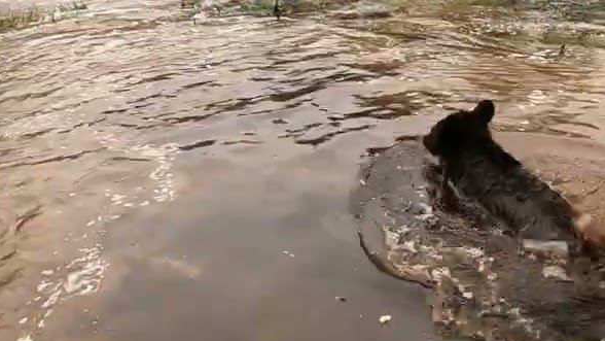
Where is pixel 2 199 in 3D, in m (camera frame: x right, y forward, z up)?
(-2.43, 6.43, -0.23)

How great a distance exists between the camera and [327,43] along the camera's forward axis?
12.3 meters

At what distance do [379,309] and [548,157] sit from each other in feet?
9.47

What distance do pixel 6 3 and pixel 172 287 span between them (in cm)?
1711

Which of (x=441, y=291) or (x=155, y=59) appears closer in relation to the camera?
(x=441, y=291)

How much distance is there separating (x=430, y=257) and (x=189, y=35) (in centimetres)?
982

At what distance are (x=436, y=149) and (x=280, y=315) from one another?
2.07 m

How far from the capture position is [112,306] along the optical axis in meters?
4.64

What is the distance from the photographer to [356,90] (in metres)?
9.17

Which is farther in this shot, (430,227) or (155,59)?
(155,59)

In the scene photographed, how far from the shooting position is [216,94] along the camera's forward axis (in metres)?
9.37

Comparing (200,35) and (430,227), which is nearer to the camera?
(430,227)

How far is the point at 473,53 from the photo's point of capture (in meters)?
11.2

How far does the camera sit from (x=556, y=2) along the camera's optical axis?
15.8 metres

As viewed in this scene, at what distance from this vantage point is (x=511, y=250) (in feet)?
15.0

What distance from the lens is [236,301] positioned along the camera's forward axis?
4579 millimetres

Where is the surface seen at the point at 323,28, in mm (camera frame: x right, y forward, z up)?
(427, 13746, 2696)

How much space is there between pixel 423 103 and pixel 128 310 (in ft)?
15.8

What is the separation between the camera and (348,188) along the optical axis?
6.09 meters

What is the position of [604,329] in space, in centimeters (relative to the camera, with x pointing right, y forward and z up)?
(161, 373, -85)

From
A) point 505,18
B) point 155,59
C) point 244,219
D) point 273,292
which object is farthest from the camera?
point 505,18

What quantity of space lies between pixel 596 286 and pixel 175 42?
10128mm

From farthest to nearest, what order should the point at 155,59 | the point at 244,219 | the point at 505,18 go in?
the point at 505,18 > the point at 155,59 > the point at 244,219
